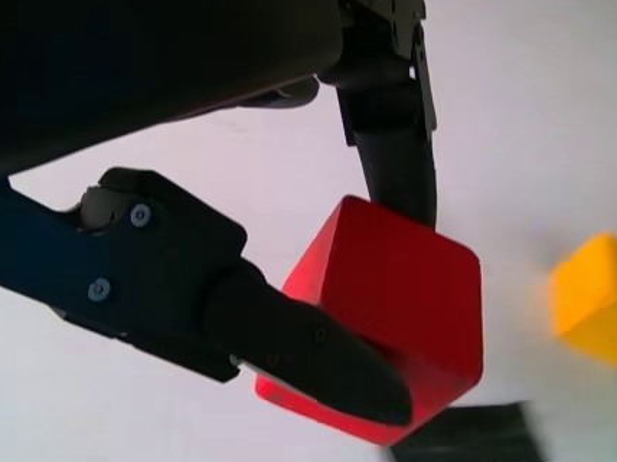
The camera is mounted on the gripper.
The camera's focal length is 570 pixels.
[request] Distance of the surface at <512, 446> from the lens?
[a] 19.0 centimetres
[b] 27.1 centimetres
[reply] b
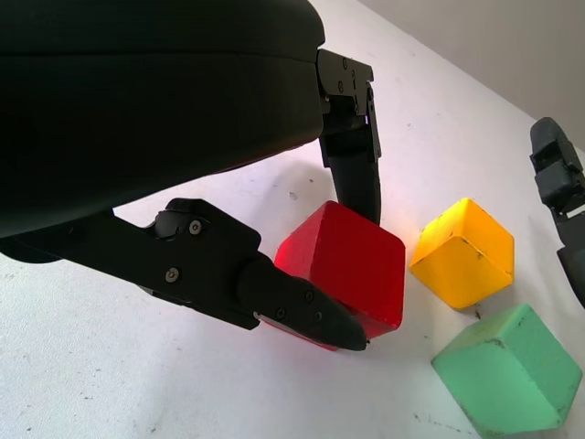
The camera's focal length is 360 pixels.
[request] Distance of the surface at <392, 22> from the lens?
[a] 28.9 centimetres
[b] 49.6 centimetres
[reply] b
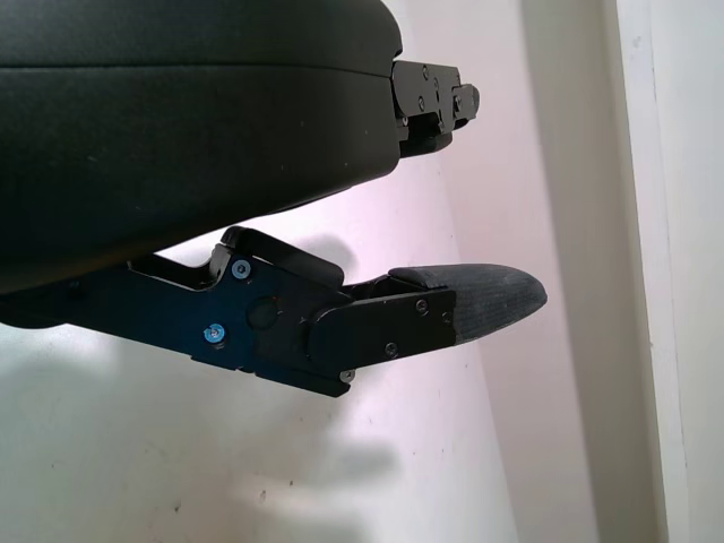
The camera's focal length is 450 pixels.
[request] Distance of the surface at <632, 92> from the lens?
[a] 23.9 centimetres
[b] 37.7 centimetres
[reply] b
